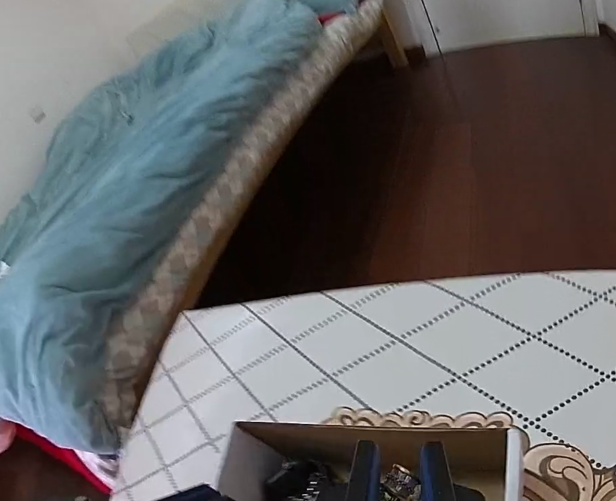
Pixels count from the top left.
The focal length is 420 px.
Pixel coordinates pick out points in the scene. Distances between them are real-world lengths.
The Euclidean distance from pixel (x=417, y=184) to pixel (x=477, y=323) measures 1.00 meters.
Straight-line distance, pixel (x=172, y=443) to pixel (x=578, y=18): 2.40 meters.
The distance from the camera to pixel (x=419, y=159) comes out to 1.34 meters.
